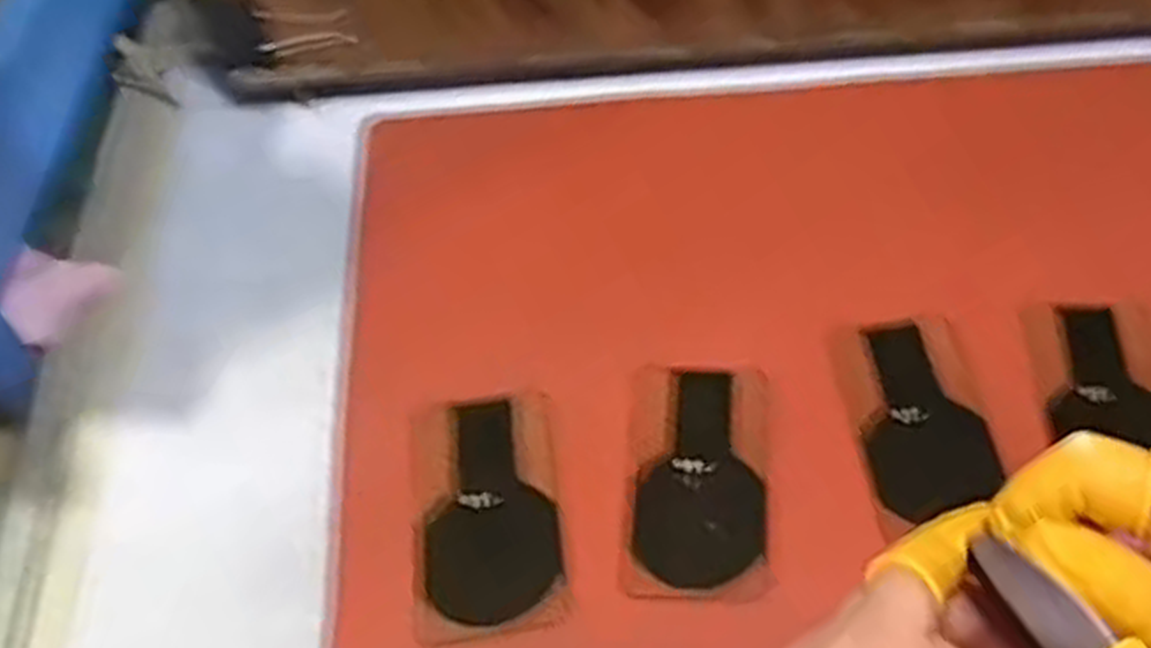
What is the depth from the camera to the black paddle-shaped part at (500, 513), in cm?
37.9
